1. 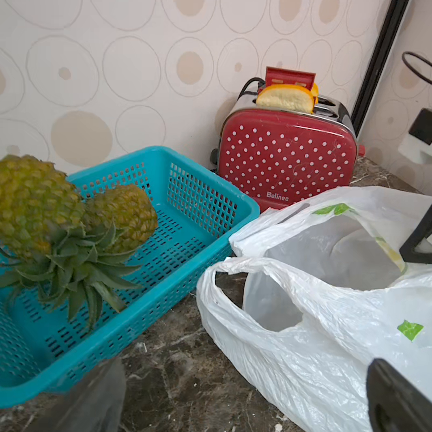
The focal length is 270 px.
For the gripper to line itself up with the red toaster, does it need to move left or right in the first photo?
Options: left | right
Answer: right
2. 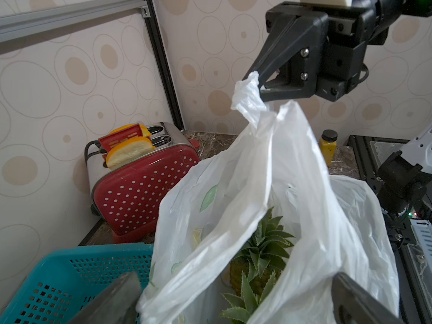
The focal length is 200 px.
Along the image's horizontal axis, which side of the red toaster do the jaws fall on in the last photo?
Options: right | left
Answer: right
